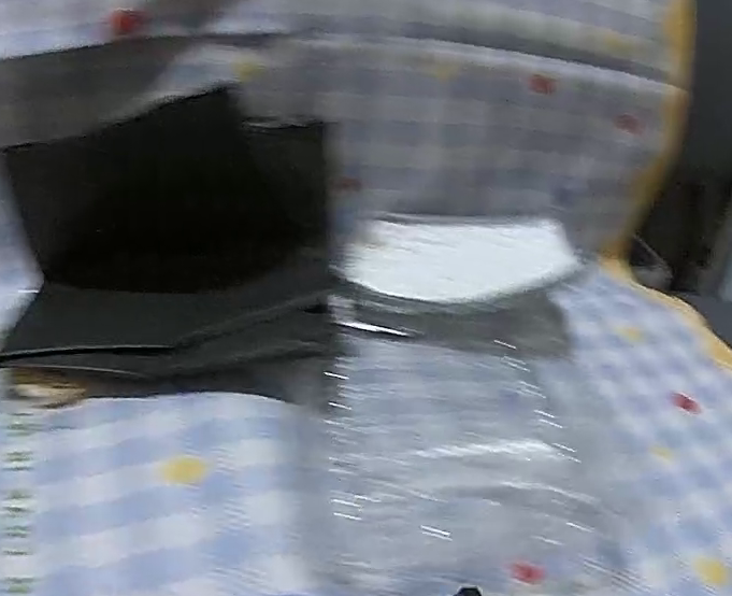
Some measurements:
In the real scene, point column 326, row 132 and point column 231, row 415 are separated by one hundred seventy millimetres, point to point.
The actual distance between point column 544, row 252 and point column 187, row 237 is close to two hundred four millimetres.
The picture puts point column 47, row 72 at a depth of three hundred sixteen millimetres.
Of the pair point column 326, row 132 and point column 33, row 442, the one farther out is point column 326, row 132.
The depth at point column 187, row 237 is three hundred forty-two millimetres.
Seen from the camera, point column 702, row 473 lies at a depth of two hundred ninety-nine millimetres.
The camera is separated from point column 544, row 252 by three hundred eighty-eight millimetres.
